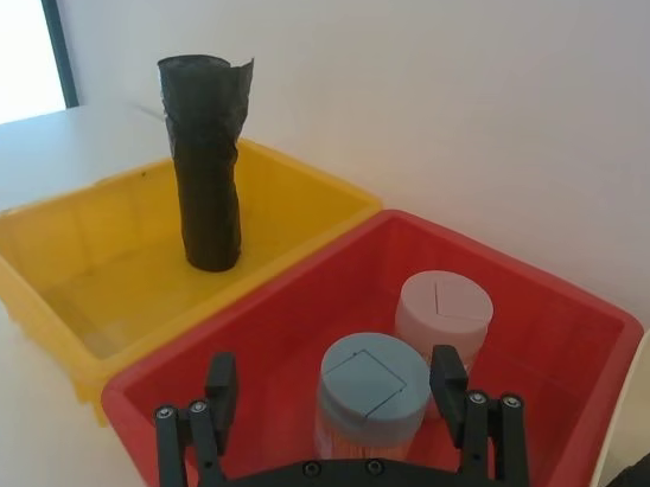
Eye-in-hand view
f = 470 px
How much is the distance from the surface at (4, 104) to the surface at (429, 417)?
About 147.0 cm
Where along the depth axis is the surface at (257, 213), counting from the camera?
About 45.1 cm
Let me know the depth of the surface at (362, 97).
About 42.0 cm
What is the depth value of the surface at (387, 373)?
About 20.8 cm
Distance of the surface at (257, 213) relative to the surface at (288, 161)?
About 6.9 cm
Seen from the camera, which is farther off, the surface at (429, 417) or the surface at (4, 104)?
The surface at (4, 104)
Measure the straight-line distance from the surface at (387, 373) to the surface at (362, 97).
About 28.3 cm
